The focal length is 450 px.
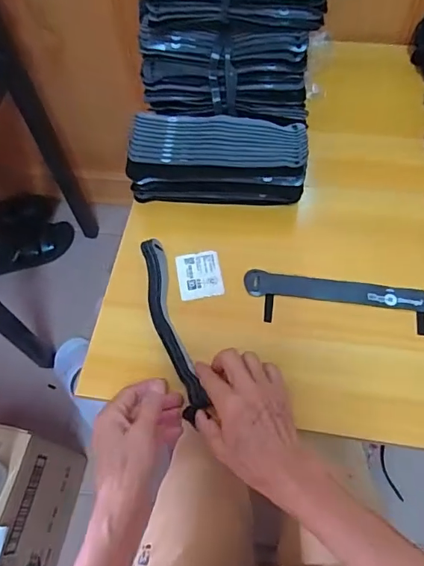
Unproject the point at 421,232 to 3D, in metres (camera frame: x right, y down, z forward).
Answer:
(0.290, -0.070, 0.619)

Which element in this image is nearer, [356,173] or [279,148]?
[279,148]

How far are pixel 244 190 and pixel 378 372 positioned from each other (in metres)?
0.300

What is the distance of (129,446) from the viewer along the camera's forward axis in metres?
0.350

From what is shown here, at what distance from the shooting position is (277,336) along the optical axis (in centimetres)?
61.0

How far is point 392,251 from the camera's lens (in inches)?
25.39

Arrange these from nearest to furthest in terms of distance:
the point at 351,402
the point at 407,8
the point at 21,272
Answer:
the point at 351,402 → the point at 407,8 → the point at 21,272

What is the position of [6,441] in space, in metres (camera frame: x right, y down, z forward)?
(-0.293, 0.226, 0.637)

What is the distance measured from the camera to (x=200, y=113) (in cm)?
58.2

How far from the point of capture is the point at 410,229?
63.1 cm

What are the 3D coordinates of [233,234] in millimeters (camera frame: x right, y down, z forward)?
(35, -81, 745)

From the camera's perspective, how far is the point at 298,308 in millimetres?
610

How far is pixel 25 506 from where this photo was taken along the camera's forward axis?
0.674 metres

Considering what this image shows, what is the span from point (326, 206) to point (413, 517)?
0.591 metres

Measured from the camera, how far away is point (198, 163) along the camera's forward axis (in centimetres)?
51.1

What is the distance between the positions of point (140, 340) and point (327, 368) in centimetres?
26.2

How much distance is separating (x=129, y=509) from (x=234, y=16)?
514 mm

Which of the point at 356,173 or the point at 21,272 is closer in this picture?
the point at 356,173

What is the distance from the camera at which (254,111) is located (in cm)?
57.9

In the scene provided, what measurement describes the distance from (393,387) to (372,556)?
28.7 cm

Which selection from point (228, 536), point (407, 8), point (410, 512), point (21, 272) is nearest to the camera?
point (228, 536)

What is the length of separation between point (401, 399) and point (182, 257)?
1.113 ft

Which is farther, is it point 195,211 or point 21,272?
point 21,272
